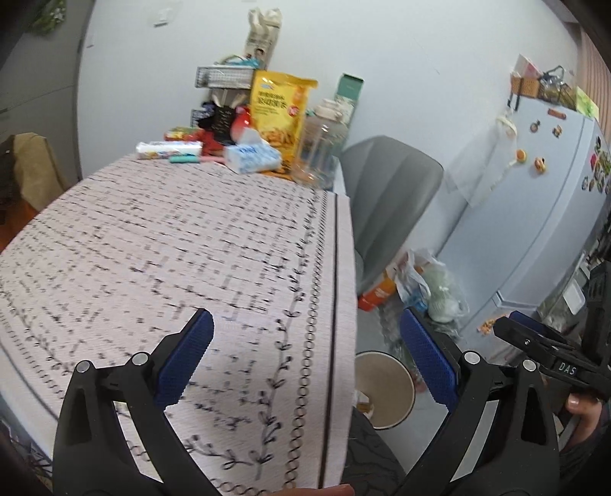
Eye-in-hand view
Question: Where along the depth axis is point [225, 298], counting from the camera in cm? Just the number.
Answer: 27.3

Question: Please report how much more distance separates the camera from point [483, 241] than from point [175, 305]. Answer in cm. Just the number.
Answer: 60.8

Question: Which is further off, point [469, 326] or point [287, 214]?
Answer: point [469, 326]

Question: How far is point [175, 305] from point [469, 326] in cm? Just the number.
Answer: 110.6

